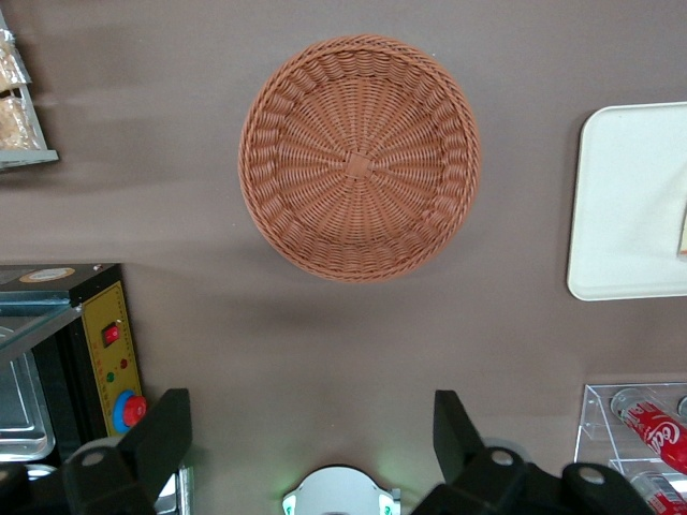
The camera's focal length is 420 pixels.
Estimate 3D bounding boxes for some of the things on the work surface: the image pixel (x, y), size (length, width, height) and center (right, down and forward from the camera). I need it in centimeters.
1. round wicker basket: [360, 156]; [28.4, 28.0, 5.9]; [2.0, -11.5, 53.3] cm

